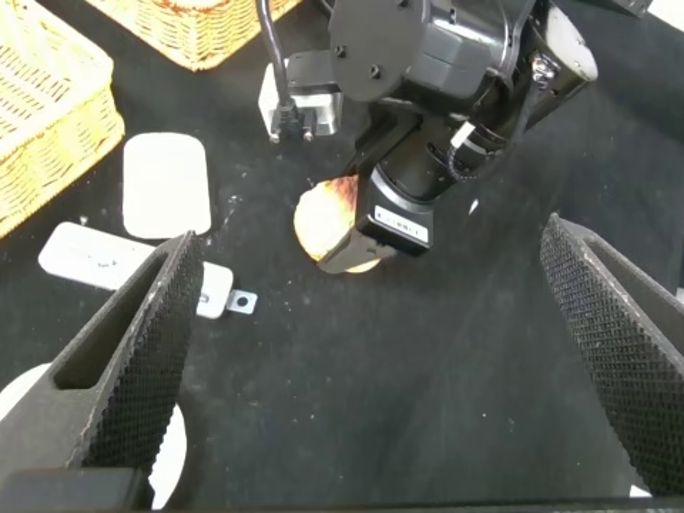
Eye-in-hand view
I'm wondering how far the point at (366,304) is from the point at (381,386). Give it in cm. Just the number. 6.3
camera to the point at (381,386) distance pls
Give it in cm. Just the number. 32.7
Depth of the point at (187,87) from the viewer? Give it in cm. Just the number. 41.0
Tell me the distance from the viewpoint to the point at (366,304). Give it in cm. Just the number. 35.4
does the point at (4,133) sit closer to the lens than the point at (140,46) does yes
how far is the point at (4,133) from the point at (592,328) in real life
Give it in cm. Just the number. 40.4
